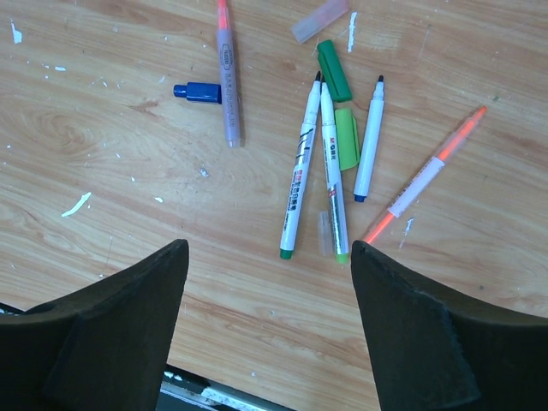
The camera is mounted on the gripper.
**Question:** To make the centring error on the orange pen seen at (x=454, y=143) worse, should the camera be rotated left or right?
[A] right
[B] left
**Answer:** B

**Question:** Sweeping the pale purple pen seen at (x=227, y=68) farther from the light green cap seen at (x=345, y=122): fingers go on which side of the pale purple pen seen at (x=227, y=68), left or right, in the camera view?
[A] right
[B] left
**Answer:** A

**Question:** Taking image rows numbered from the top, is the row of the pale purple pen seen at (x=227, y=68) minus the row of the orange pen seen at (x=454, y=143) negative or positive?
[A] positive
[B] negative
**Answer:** B

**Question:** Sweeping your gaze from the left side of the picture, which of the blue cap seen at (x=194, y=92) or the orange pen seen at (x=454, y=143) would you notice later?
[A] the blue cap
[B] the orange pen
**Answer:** B

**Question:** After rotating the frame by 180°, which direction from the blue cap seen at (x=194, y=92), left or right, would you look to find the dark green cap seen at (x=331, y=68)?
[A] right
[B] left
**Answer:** B

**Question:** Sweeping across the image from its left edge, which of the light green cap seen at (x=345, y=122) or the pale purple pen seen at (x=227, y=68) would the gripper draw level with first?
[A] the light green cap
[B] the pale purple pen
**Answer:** B

